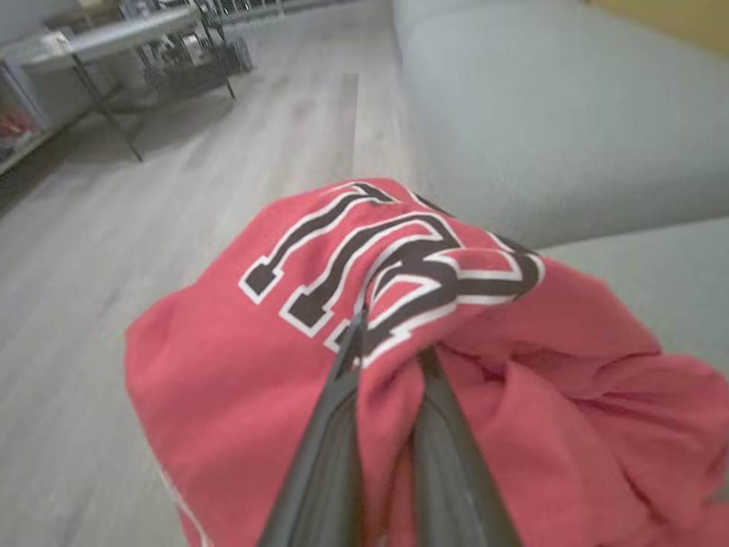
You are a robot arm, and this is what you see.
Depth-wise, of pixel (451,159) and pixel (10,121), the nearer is pixel (451,159).
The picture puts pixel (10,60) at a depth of 1.61 m.
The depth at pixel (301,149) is 1.51 m.
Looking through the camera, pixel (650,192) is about 0.45 m away.
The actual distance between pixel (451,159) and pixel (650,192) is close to 0.33 m.
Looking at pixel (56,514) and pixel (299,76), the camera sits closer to pixel (56,514).
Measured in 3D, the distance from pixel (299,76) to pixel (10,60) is 1.36 m.
